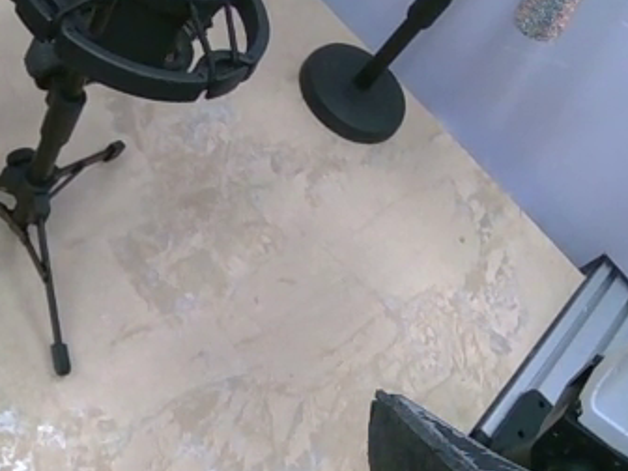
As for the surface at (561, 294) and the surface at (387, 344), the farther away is the surface at (561, 294).
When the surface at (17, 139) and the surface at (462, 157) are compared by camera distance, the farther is the surface at (462, 157).
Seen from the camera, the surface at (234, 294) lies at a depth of 62.1cm.
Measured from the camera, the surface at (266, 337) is 61.6cm away.
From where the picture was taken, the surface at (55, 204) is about 57.9cm away.
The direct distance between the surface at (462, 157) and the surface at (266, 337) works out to 32.4cm.
